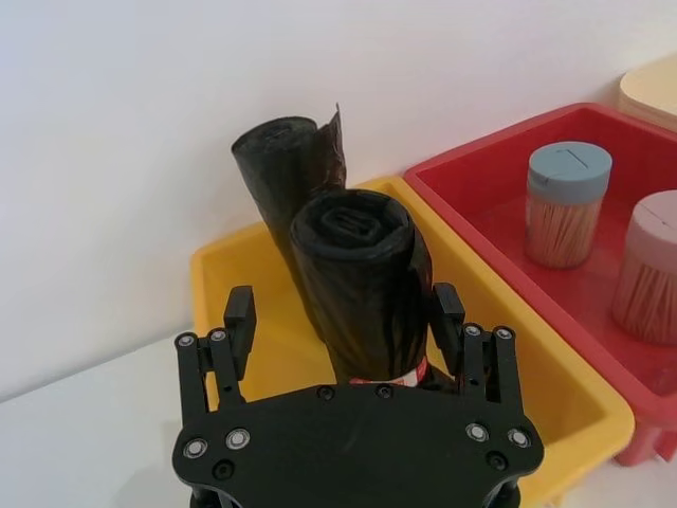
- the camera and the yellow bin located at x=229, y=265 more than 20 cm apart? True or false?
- true
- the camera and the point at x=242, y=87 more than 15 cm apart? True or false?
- true
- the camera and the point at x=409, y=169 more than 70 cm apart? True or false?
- false
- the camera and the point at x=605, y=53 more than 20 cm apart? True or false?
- true
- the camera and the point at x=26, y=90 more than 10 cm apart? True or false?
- true
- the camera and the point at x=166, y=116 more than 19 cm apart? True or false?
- true
